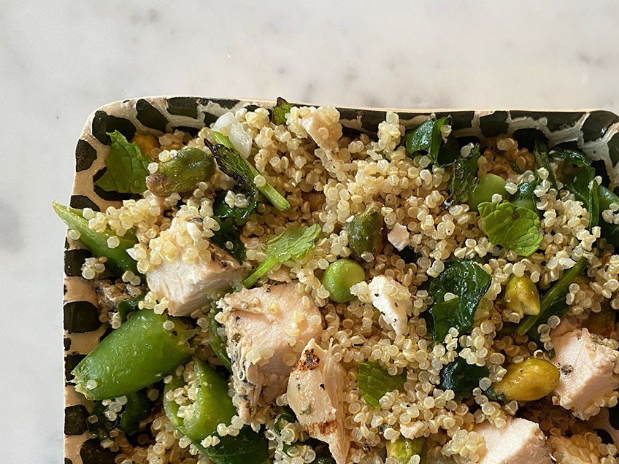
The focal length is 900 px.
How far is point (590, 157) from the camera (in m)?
0.228
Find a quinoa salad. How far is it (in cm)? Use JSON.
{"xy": [357, 318], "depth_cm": 21.7}
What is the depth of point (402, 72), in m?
0.259
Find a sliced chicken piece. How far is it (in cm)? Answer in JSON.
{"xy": [266, 341], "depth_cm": 20.7}
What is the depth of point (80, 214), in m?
0.211
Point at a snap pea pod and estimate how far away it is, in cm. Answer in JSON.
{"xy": [208, 420], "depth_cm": 21.0}
